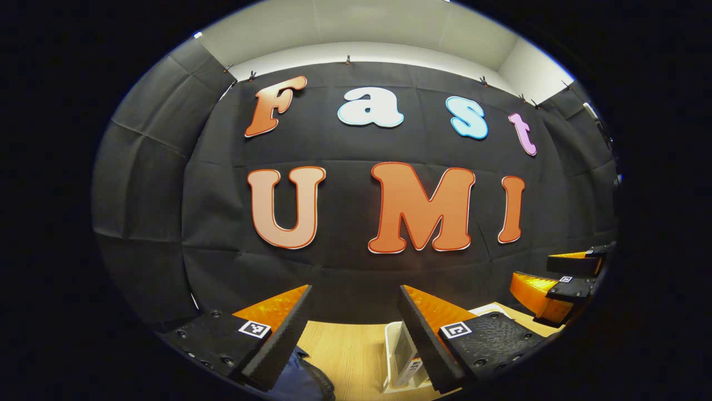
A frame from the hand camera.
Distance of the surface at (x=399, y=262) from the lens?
About 0.552 meters from the camera.
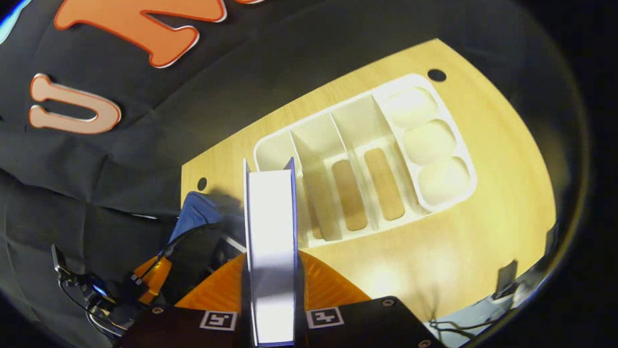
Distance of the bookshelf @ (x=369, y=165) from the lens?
About 0.467 meters from the camera.
